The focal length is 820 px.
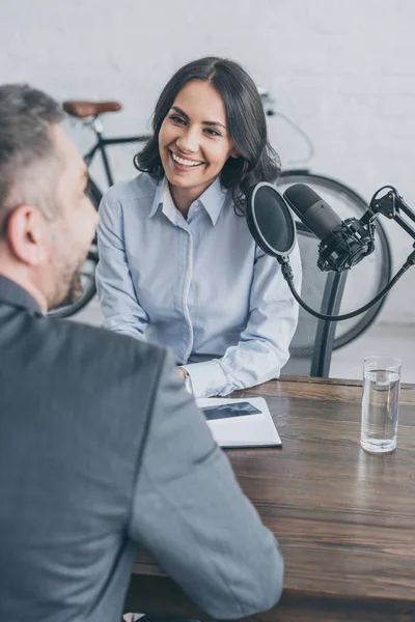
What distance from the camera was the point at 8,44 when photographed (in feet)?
11.3

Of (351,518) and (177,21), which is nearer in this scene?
(351,518)

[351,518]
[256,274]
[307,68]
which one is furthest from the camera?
[307,68]

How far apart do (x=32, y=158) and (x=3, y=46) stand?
114 inches

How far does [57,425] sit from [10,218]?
213 millimetres

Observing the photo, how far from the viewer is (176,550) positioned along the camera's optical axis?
0.77 m

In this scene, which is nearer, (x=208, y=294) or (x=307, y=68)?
(x=208, y=294)

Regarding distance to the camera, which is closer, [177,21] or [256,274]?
[256,274]

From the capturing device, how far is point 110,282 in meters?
1.79

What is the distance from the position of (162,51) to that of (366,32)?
2.68 feet

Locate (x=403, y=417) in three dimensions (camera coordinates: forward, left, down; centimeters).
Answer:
(135, -32, 17)

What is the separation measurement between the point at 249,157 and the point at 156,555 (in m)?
1.18

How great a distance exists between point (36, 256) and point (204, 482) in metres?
0.27

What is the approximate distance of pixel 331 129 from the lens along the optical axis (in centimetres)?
331

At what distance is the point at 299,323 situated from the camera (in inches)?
73.0

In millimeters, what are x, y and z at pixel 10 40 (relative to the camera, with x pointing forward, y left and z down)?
(3434, 821, -1129)

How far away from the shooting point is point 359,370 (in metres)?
3.11

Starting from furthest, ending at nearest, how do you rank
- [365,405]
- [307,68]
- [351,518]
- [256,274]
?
[307,68] → [256,274] → [365,405] → [351,518]

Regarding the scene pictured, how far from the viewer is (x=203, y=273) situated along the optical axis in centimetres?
176

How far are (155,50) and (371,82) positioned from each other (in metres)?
0.88

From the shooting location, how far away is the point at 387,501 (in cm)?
107

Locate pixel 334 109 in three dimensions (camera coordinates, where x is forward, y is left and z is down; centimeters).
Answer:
(329, -51, -81)

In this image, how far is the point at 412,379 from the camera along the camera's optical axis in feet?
9.80
